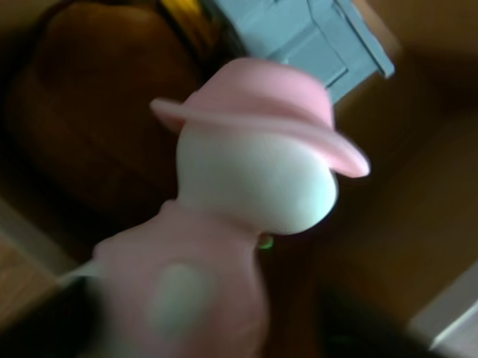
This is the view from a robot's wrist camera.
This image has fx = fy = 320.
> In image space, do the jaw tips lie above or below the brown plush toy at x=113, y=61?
The jaw tips appear below the brown plush toy at x=113, y=61 in the camera image.
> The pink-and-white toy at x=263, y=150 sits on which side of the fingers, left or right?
Right for the pink-and-white toy at x=263, y=150.
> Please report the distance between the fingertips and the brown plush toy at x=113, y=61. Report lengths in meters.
Approximately 0.085 m.
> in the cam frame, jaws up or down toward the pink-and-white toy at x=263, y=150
Shift up, then it points at the pink-and-white toy at x=263, y=150.
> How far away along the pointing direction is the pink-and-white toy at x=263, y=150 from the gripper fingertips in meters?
0.012 m in the pointing direction.
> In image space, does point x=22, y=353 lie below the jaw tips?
Yes.
